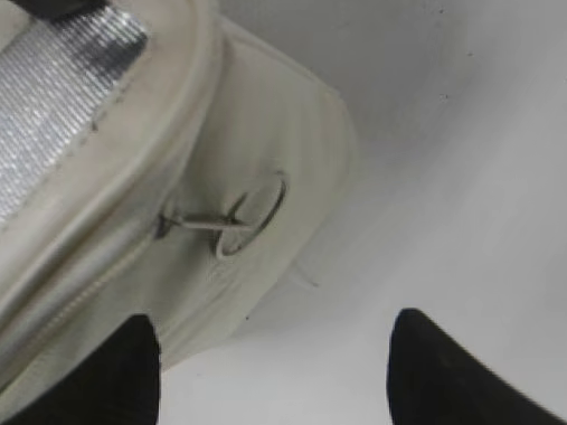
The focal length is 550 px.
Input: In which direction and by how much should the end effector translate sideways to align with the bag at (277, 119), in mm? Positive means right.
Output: 2
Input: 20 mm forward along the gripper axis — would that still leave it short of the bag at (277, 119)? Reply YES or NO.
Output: YES
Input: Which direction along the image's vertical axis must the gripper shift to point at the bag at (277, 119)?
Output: up
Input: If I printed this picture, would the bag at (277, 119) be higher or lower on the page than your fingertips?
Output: higher
